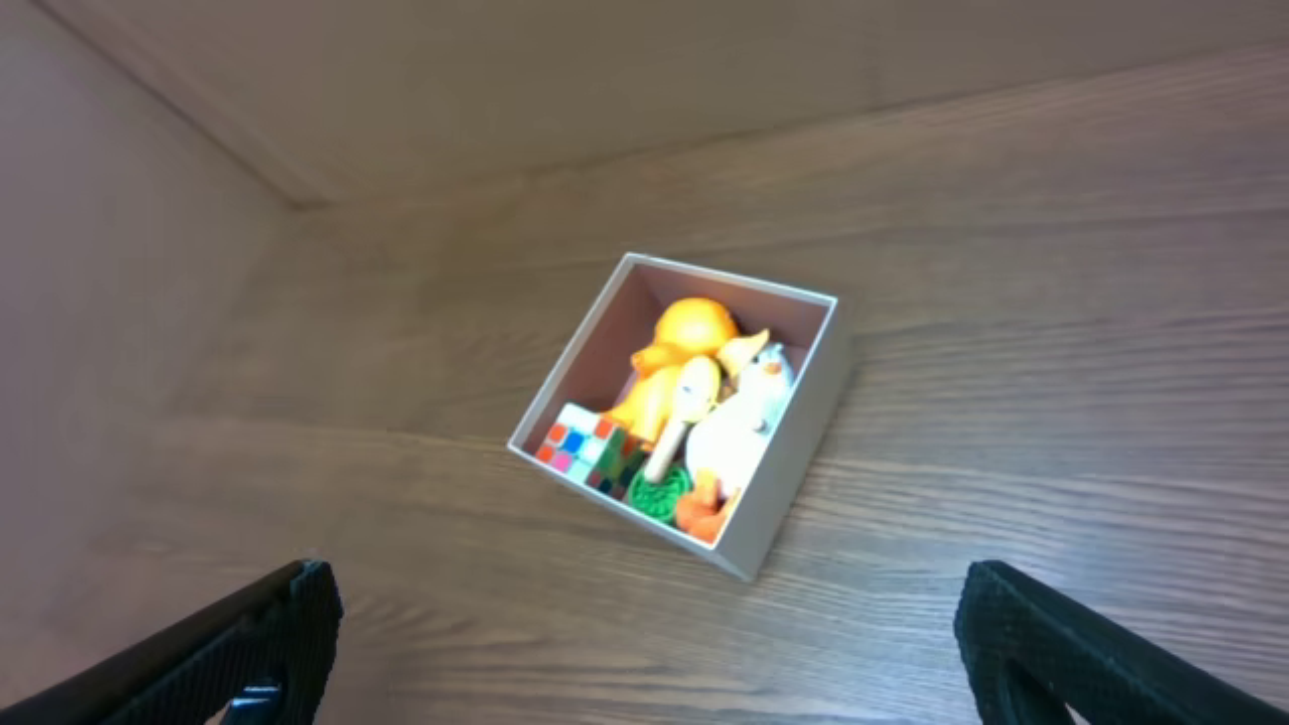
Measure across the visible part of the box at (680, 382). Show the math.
True size ~ 20.7 cm
Edges: (579, 330), (812, 450)
Apparent size = sqrt((812 - 579)**2 + (450 - 330)**2) = 262 px
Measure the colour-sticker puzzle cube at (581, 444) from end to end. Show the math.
True size ~ 7.4 cm
Edges: (552, 428), (633, 474)
Apparent size = sqrt((633 - 552)**2 + (474 - 428)**2) = 93 px
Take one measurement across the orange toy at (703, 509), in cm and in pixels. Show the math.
True size ~ 3.8 cm
Edges: (688, 533), (718, 488)
Apparent size = sqrt((718 - 688)**2 + (533 - 488)**2) = 54 px
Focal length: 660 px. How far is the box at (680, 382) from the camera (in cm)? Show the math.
Distance = focal length * true size / apparent size = 660 * 20.7 / 262 = 52.1 cm
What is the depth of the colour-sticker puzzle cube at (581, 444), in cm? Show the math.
Distance = focal length * true size / apparent size = 660 * 7.4 / 93 = 52.5 cm
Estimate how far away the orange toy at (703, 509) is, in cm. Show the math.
Distance = focal length * true size / apparent size = 660 * 3.8 / 54 = 46.4 cm
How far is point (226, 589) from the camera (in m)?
0.686
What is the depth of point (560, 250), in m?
0.742
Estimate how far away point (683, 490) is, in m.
0.489
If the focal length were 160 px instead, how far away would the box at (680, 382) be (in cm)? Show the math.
Distance = focal length * true size / apparent size = 160 * 20.7 / 262 = 12.6 cm
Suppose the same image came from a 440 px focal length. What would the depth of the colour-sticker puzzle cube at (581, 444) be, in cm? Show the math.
Distance = focal length * true size / apparent size = 440 * 7.4 / 93 = 35.0 cm
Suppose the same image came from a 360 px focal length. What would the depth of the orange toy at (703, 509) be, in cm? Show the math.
Distance = focal length * true size / apparent size = 360 * 3.8 / 54 = 25.3 cm
